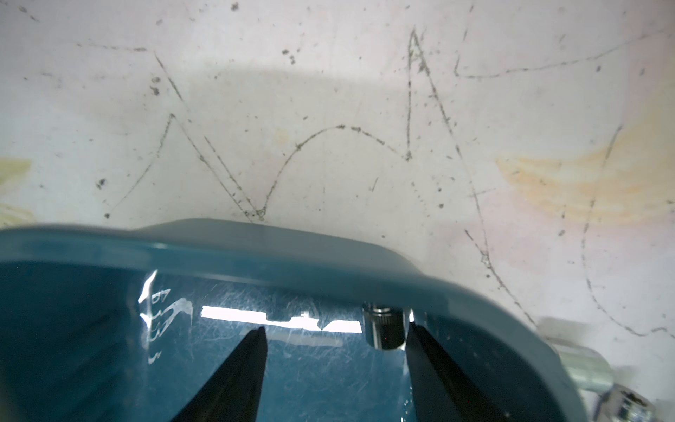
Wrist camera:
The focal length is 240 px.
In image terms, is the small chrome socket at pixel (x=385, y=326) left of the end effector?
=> No.
